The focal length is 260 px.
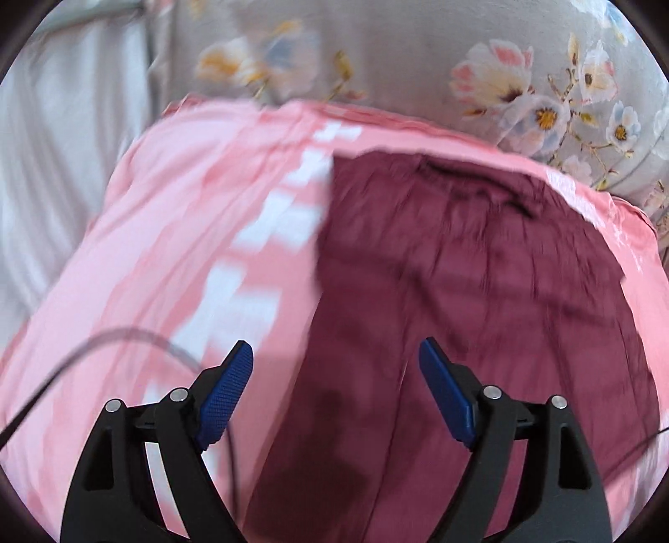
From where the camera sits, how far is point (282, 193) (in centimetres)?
36.4

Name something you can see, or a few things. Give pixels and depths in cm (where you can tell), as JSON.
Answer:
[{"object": "dark cable", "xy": [127, 333]}, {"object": "maroon garment", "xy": [460, 293], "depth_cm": 23.2}]

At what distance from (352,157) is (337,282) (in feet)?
0.945

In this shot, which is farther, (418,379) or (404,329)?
(404,329)

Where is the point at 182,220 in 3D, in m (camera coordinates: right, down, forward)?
(-0.228, -0.076, 0.330)

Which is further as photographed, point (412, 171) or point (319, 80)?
point (319, 80)

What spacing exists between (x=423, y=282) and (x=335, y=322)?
9.6 cm

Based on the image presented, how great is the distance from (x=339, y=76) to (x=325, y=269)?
44.9cm

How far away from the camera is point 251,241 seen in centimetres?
29.7

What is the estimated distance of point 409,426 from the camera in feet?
0.501

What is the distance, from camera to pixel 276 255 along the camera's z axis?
284 mm

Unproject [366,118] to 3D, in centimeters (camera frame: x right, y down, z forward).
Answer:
(7.2, -34.1, 49.7)

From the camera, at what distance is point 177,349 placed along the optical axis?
0.659ft

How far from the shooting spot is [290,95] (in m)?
0.491

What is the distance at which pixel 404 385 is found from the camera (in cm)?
17.6

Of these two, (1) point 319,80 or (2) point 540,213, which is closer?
(2) point 540,213

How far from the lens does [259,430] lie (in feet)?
0.539

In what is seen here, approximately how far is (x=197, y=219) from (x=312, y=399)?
29.6cm
